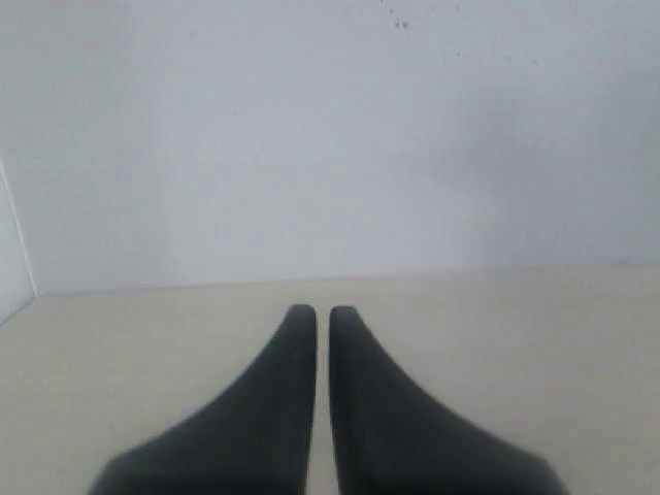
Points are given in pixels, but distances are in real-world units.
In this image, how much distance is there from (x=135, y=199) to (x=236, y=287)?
0.166 m

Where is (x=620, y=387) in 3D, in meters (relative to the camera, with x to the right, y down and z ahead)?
(0.250, 0.139, 0.438)

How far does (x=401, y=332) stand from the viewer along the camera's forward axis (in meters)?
0.536

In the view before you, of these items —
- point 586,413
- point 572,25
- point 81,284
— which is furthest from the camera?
point 81,284

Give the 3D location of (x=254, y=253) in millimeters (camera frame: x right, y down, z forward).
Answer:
(-95, 37, 650)

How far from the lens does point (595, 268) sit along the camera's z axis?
2.125 feet

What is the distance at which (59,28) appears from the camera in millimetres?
555

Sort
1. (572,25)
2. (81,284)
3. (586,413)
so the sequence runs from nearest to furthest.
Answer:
(586,413) < (572,25) < (81,284)

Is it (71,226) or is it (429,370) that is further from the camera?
(71,226)

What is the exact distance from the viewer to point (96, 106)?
584 millimetres

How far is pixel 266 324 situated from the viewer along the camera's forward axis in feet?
1.862

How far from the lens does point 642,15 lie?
21.21 inches

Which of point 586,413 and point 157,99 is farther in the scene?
point 157,99

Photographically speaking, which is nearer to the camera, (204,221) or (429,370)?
(429,370)

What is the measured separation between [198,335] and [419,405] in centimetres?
51.4

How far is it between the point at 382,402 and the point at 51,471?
412 millimetres

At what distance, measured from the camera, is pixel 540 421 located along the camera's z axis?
0.406m

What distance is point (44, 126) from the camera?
592 mm

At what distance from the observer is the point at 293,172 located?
0.612m

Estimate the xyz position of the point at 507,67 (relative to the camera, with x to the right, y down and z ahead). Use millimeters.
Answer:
(198, -173, 563)

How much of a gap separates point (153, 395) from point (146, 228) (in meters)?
0.238

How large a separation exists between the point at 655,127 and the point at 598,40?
12.7cm
